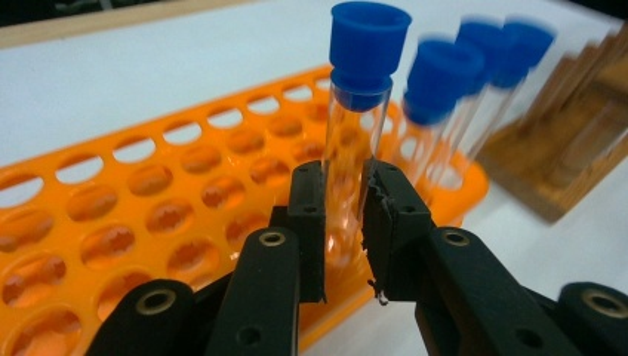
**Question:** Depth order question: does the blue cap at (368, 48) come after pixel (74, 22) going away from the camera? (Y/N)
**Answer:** N

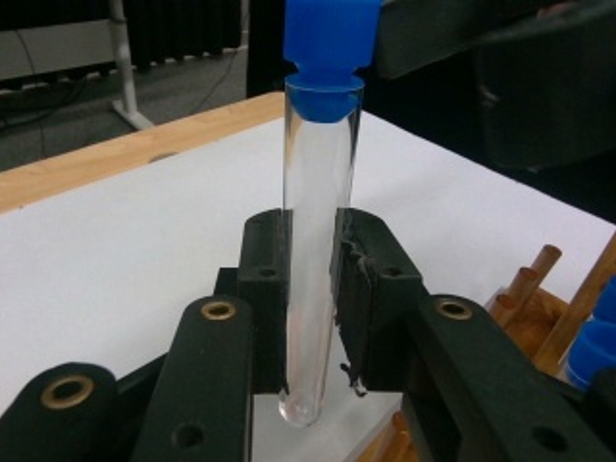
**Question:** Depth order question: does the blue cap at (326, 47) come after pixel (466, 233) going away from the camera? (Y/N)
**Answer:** N

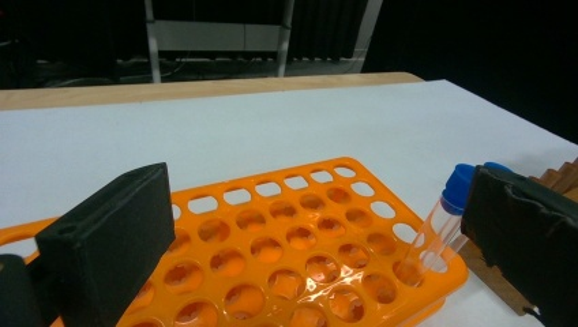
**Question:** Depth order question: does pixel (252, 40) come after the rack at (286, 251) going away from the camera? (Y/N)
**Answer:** Y

